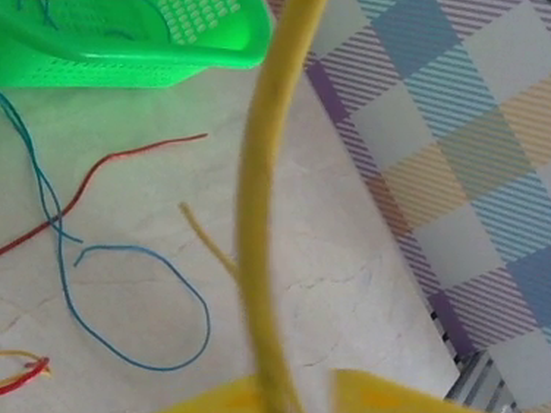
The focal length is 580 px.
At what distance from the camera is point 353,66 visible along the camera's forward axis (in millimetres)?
754

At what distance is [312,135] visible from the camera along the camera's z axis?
652mm

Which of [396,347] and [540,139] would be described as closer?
[396,347]

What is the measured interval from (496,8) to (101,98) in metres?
0.459

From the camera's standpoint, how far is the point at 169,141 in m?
0.475

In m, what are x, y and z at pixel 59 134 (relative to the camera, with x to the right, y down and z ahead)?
(-0.149, -0.050, 0.402)

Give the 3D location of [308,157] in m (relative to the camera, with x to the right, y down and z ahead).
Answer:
(0.036, -0.054, 0.623)

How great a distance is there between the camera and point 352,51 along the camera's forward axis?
0.751m

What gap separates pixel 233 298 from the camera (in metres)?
0.454

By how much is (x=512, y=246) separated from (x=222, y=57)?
0.456 metres

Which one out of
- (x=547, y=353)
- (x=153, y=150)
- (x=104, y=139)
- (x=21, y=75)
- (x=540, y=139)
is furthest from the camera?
(x=547, y=353)

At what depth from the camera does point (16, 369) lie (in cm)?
31.8

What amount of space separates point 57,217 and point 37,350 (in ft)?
0.282

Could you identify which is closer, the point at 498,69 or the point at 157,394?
the point at 157,394

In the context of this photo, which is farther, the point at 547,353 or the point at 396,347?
the point at 547,353

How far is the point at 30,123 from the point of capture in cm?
38.9

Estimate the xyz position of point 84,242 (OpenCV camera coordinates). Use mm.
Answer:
(-123, 23, 380)

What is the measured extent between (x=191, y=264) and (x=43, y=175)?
0.403 feet

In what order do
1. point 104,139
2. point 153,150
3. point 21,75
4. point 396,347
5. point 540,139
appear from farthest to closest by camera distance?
1. point 540,139
2. point 396,347
3. point 153,150
4. point 104,139
5. point 21,75

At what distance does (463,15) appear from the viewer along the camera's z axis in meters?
0.663

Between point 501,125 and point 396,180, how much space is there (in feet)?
0.503

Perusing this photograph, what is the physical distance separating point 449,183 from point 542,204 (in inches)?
4.46

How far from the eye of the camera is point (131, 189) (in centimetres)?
42.6
